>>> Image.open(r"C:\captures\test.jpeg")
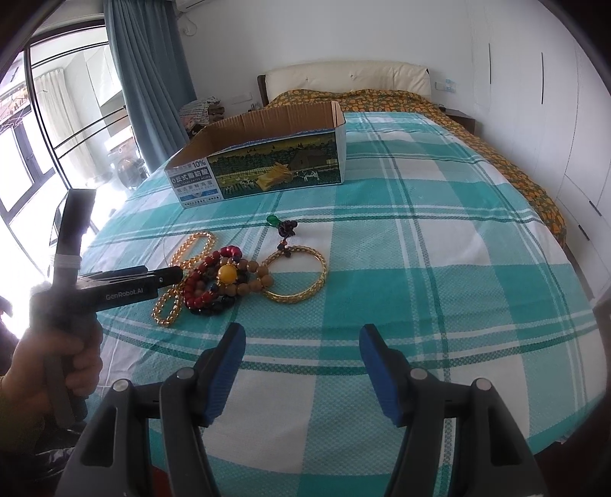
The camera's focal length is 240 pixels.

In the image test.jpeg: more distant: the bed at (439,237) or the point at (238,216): point at (238,216)
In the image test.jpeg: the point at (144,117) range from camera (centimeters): 123.2
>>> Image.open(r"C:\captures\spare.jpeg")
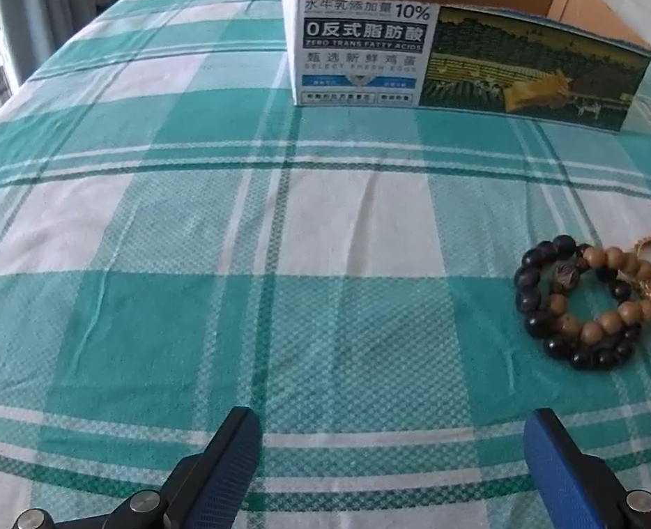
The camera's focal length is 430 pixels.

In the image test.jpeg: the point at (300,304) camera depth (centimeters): 19.8
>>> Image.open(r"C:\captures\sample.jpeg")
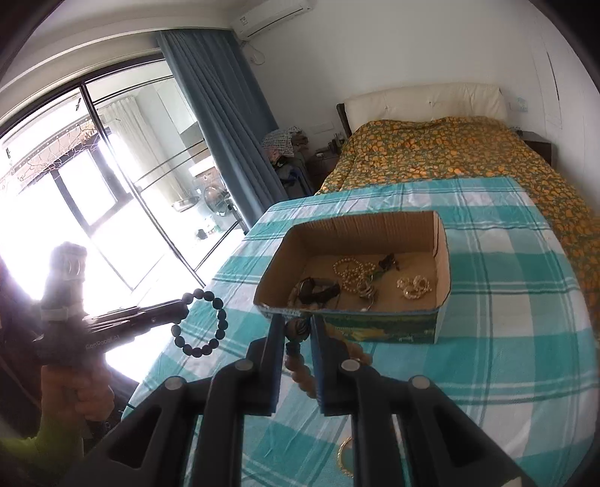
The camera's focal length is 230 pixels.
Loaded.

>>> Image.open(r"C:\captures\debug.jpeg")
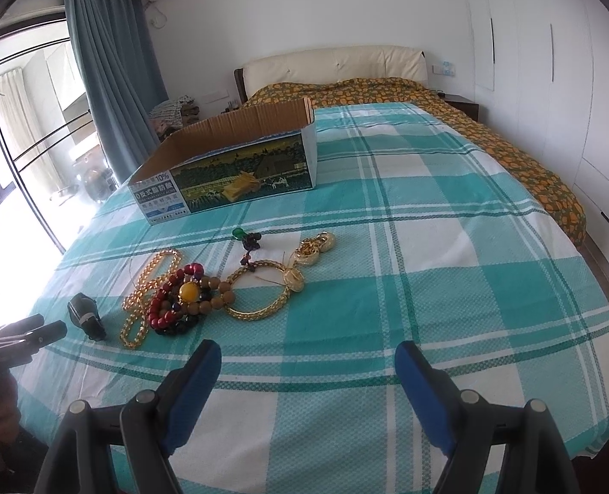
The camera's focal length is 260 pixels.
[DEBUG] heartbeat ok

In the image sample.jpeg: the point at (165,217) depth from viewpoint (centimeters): 272.0
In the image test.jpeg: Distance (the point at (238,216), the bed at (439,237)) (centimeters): 25.5
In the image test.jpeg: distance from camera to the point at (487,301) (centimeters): 15.9
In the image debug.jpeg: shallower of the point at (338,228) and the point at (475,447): point at (475,447)
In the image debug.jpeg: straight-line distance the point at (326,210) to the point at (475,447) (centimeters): 28.0
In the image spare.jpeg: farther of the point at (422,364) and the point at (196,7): point at (196,7)
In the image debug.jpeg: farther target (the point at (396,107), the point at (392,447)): point at (396,107)
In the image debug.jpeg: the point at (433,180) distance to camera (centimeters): 32.1
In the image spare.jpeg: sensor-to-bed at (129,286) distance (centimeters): 18.0
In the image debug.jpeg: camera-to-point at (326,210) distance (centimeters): 30.5
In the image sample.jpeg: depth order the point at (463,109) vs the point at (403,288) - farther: point at (463,109)
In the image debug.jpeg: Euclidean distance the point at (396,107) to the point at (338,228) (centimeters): 57.3
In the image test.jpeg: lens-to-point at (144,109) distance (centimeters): 119.0
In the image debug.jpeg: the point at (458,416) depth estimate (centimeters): 5.6
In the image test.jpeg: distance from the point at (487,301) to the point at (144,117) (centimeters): 209.8
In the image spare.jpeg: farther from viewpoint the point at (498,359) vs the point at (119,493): point at (498,359)
